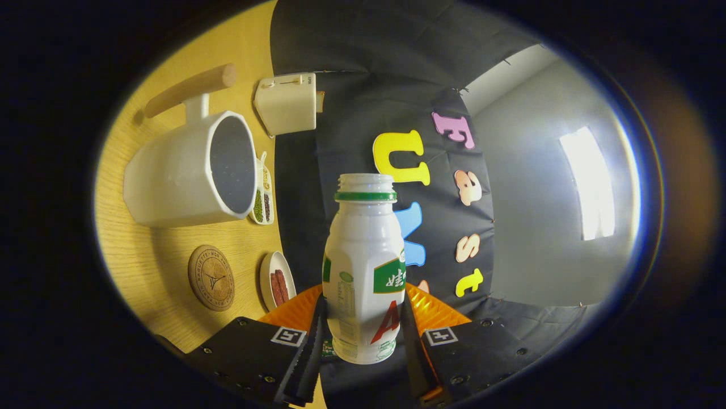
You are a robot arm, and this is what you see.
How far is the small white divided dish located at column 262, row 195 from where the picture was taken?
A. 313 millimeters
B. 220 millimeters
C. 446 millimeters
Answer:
C. 446 millimeters
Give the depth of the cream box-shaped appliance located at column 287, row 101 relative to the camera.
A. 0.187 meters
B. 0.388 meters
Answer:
B. 0.388 meters
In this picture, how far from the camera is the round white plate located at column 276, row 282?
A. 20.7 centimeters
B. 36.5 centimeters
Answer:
B. 36.5 centimeters
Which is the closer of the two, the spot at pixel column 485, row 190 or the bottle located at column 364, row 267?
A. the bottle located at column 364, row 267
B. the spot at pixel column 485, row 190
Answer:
A. the bottle located at column 364, row 267
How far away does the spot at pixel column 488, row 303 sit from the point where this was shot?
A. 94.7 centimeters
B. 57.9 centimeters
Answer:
A. 94.7 centimeters
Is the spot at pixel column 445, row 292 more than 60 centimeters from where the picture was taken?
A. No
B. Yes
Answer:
B. Yes
